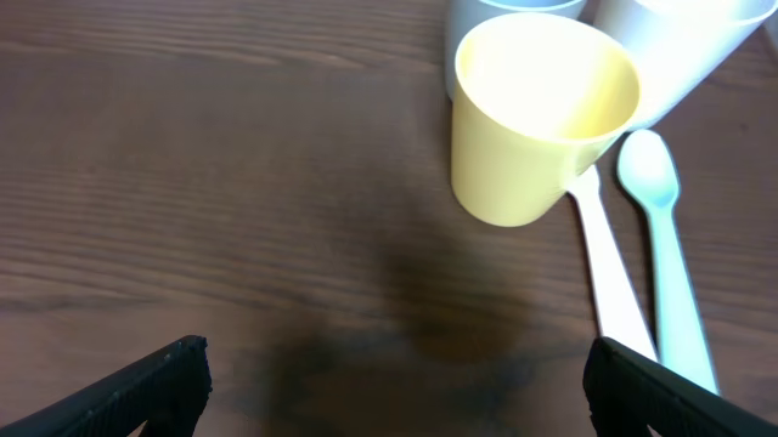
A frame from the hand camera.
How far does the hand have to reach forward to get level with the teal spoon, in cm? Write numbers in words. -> fifteen centimetres
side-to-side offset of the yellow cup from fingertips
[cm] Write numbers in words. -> eight centimetres right
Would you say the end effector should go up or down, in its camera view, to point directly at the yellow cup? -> up
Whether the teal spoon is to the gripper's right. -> yes
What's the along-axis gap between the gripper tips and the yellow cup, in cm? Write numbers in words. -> fourteen centimetres
